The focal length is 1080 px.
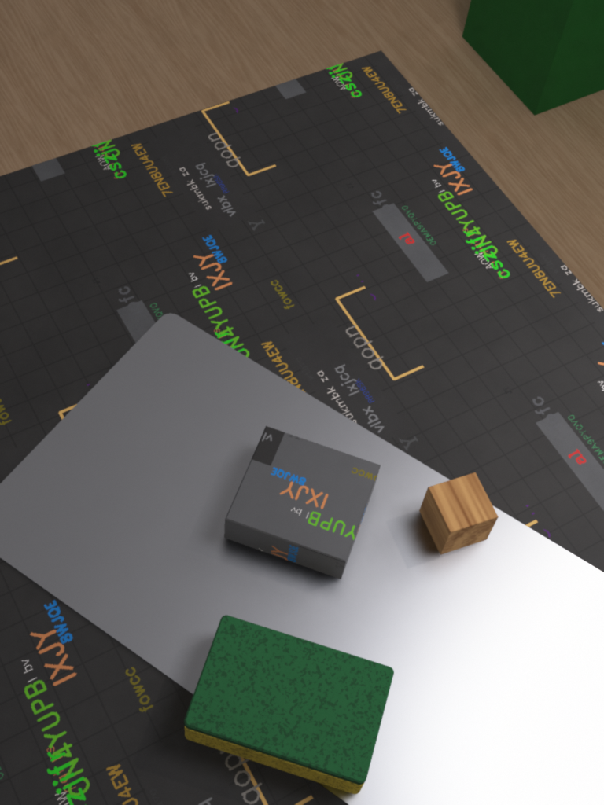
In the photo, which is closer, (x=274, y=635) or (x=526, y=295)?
(x=274, y=635)

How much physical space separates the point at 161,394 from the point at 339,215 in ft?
0.713

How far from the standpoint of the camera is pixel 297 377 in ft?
2.534

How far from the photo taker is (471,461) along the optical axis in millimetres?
746

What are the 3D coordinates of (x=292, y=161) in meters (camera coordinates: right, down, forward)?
(-0.007, -0.197, 0.886)

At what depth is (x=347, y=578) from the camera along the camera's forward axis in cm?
69.1

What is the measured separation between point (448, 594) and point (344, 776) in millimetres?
144

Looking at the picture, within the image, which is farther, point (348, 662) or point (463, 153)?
point (463, 153)

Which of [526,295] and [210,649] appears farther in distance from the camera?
[526,295]

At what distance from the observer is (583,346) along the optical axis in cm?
80.7

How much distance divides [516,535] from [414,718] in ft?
0.471

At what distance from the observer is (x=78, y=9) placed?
2.235 meters

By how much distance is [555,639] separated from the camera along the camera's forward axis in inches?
26.76

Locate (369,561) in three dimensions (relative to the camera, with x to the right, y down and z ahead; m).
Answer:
(0.043, 0.103, 0.698)

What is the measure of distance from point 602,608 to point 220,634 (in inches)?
9.76

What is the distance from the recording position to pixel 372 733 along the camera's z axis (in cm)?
60.9

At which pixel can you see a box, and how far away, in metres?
(301, 501), 0.686 metres

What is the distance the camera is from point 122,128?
2.061 metres

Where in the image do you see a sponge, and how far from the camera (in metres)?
[289,704], 0.615 metres
